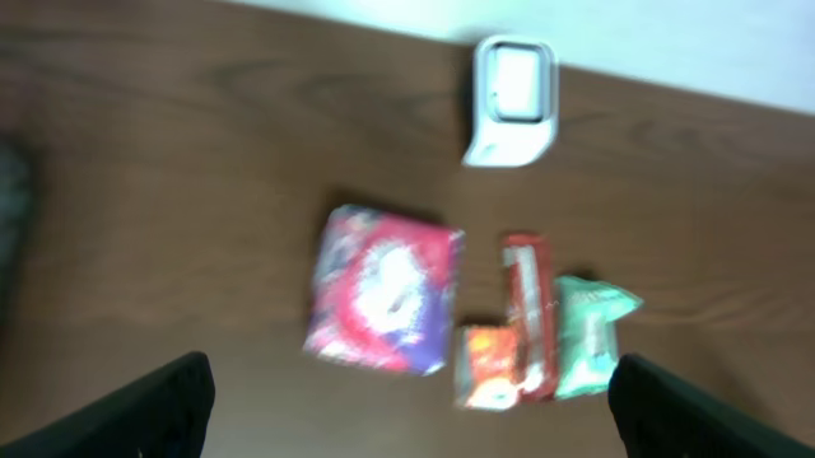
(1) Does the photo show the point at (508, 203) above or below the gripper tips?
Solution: The point at (508, 203) appears above the gripper tips in the photo.
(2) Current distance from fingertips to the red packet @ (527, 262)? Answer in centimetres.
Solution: About 37.8 centimetres from the red packet @ (527, 262).
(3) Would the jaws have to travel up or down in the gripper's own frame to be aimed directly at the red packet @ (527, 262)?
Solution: The gripper should go down.
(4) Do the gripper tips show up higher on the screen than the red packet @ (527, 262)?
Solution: No.
